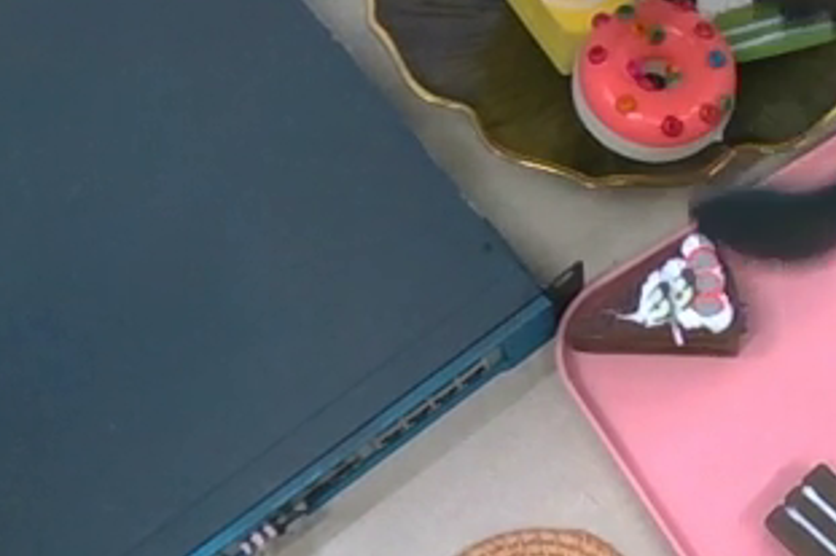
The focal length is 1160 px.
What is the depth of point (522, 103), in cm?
50.3
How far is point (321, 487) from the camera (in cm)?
47.7
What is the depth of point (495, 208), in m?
0.516
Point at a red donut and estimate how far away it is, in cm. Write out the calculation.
Location: (654, 71)
Edges: (580, 53), (731, 103)
Apparent size = √((731 − 580)² + (103 − 53)²) = 159 px
Physical size ≈ 6.5 cm
Depth = focal length × physical size / apparent size = 1160 × 6.5 / 159 = 47.4 cm
